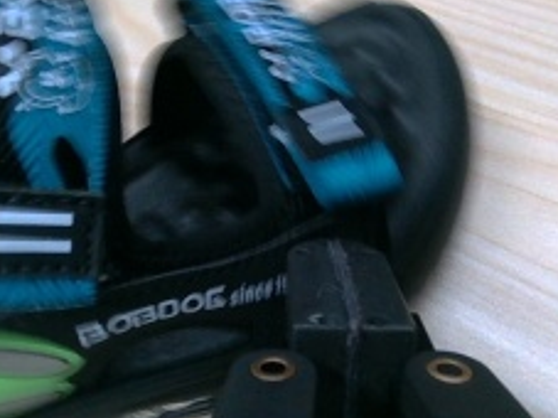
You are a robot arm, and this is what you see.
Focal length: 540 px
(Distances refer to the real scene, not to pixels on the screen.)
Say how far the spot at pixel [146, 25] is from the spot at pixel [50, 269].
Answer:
Estimated: 0.136 m.
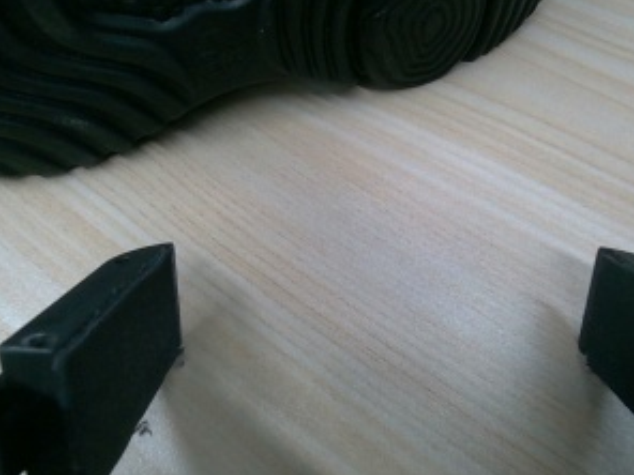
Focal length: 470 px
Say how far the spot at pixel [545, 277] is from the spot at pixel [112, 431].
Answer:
Estimated: 0.092 m.
